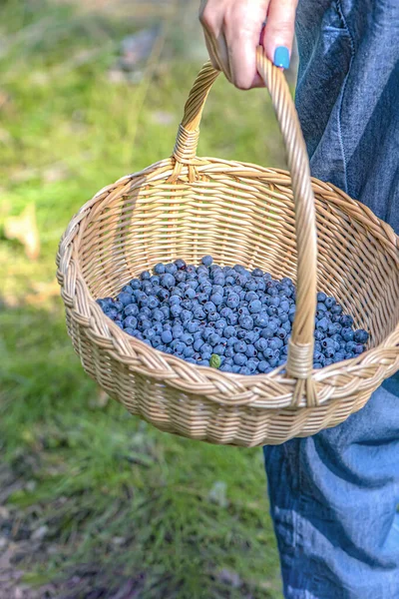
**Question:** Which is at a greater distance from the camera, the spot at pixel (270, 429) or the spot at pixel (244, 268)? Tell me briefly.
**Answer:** The more distant is the spot at pixel (244, 268).

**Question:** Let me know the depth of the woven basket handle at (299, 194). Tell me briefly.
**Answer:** Maybe 90.1cm.

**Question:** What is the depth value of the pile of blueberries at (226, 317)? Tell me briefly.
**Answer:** The pile of blueberries at (226, 317) sits about 112.4cm away.

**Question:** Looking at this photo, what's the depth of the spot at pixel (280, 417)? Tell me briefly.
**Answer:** Roughly 93.0cm from the viewpoint.

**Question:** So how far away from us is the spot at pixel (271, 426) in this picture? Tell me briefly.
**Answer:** Depth: 93.8cm.

